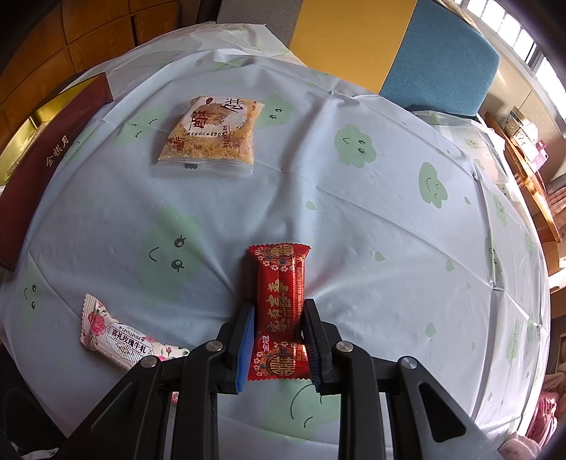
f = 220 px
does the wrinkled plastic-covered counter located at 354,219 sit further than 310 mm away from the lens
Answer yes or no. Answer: No
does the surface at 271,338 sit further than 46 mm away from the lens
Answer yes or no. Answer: Yes
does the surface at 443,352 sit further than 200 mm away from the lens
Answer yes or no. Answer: No
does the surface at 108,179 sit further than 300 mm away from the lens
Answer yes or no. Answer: No
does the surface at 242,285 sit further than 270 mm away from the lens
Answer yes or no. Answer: No
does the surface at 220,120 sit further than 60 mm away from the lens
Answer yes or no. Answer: Yes
